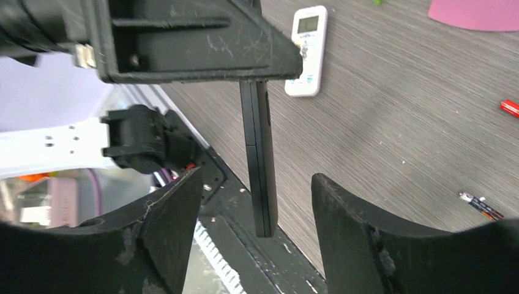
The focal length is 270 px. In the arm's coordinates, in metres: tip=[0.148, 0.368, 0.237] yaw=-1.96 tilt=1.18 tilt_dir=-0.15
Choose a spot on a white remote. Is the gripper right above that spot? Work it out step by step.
White remote: at (308, 52)
Where the gripper would land: (255, 177)
Gap right in the image ≈ -0.031 m (measured in the arm's xy plane; from this camera angle, the point appears right of the landing spot)
Gap up in the image ≈ 0.199 m
Image right, in the arm's axes = (cos(yaw), sin(yaw)) = (cos(-1.96), sin(-1.96)) = (-0.379, -0.925)
Image up, in the arm's axes = (-sin(yaw), cos(yaw)) = (0.925, -0.379)
Move = gap right * image right + gap up * image up = -0.031 * (-0.379, -0.925) + 0.199 * (0.925, -0.379) = (0.196, -0.047) m
Goal = tip + move = (0.148, 0.368) + (0.196, -0.047) = (0.344, 0.321) m
Length of the move = sqrt(0.196^2 + (-0.047)^2) = 0.202 m
Lined up (within 0.02 m)? 0.202 >= 0.02, so no
